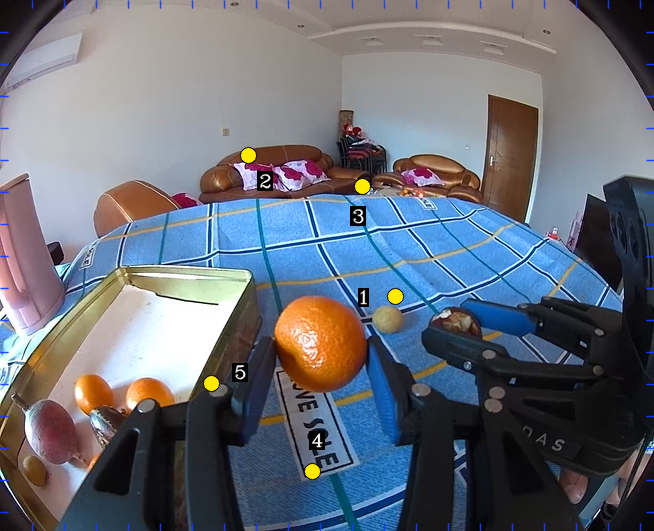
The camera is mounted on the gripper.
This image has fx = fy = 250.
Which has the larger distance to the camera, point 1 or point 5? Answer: Point 1.
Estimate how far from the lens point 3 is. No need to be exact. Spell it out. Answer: Three hundred twenty-two centimetres.
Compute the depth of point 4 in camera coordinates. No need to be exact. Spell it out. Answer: Twelve centimetres.
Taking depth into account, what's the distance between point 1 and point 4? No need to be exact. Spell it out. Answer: Twenty centimetres.
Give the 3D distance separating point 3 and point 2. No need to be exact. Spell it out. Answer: One hundred fifty-eight centimetres.
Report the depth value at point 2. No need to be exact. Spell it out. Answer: Two hundred forty-seven centimetres.
